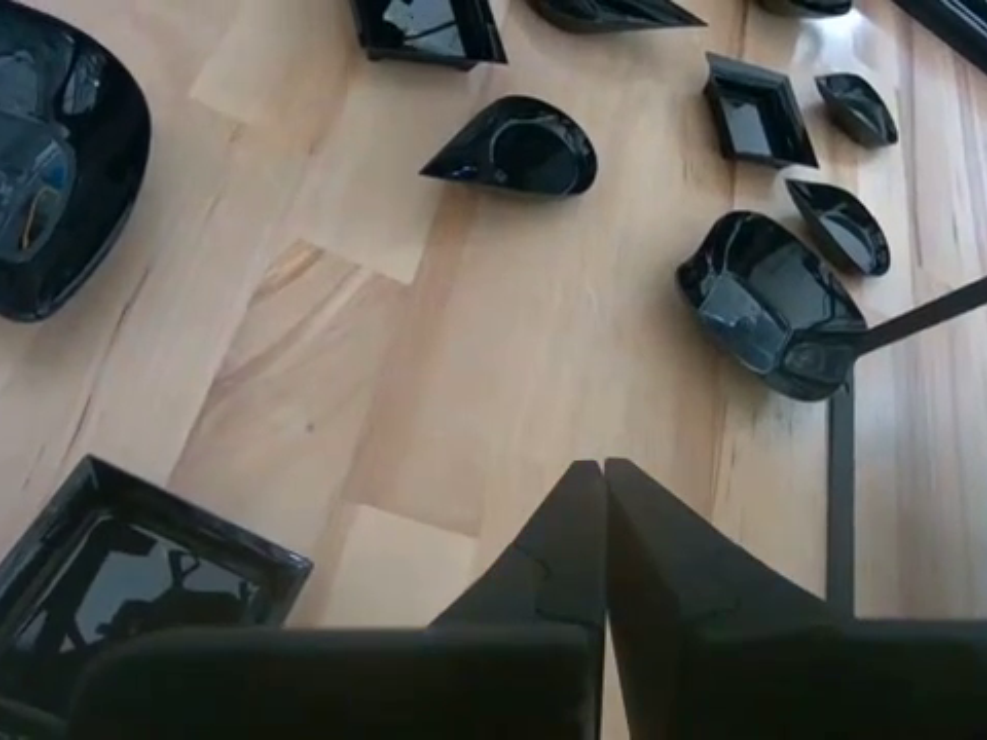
> Splitting the image down the middle, would the right piece hold more or less of the square mini plate @ <747, 91> than the left piece?
more
> Would the part of the square mini plate @ <747, 91> survive a crop that discards the right half of the image?
no
